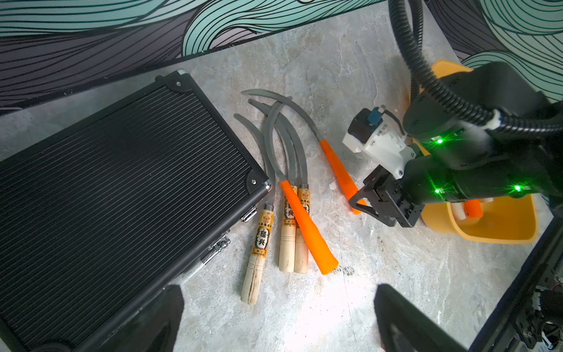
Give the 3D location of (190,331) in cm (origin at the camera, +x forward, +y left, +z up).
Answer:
(27.2, 12.0, -19.7)

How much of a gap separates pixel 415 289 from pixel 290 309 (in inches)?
10.11

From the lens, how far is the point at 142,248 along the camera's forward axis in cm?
22.3

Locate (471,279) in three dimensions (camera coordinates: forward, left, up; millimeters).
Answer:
(424, -417, -201)

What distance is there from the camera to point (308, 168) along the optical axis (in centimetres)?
36.9

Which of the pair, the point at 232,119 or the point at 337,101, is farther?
the point at 337,101

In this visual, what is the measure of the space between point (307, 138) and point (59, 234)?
35.8cm

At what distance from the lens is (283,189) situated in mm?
324

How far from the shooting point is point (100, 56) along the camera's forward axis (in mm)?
289

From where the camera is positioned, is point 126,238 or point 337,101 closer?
point 126,238

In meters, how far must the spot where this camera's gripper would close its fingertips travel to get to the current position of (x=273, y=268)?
0.239

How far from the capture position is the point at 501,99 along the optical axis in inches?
5.41

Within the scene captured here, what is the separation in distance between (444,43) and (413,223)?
1.885 feet

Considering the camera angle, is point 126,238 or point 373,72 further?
point 373,72

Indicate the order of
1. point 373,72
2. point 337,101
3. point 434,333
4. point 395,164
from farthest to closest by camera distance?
point 373,72 → point 337,101 → point 395,164 → point 434,333

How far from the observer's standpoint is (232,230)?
31.2 centimetres

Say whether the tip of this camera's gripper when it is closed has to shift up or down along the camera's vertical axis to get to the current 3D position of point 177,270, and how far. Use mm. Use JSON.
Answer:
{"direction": "down", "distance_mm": 49}

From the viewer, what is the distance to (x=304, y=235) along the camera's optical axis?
0.305m

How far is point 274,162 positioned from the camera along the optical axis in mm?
345

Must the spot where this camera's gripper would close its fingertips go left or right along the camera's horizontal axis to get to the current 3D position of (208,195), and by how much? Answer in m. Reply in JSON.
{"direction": "left", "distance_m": 0.088}

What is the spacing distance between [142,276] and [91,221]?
0.079 metres

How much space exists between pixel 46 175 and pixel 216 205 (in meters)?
0.180

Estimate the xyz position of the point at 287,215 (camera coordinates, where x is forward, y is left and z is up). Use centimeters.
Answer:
(32.0, -1.6, -5.5)

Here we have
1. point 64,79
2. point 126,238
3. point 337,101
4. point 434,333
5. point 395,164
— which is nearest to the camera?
point 434,333

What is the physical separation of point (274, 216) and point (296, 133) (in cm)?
15.0

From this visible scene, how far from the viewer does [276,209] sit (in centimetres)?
33.7

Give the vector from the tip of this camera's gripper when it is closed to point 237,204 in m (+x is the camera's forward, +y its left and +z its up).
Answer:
(0.165, 0.053, 0.020)
